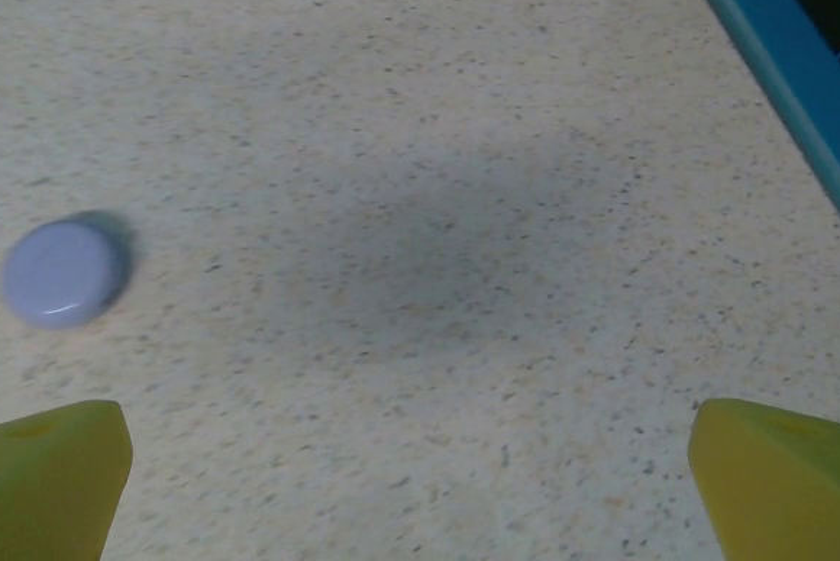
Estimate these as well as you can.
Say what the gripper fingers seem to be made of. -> They seem to be made of a soft plastic or rubber.
Is the lilac case seen at (63, 273) still farther away than 20 centimetres along the line the tool tip is pointing? -> Nope.
left or right to line up w/ the lilac case seen at (63, 273)? -> Left.
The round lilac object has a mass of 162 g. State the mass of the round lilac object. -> 162 g
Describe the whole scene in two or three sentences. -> A small, round, glossy lilac object sits on a pale, speckled surface near the left side of the view. Two yellow-green gripper fingers reach in from the lower corners, and a blue edge runs across the upper right corner.
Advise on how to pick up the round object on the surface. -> Grip it gently by its sides.
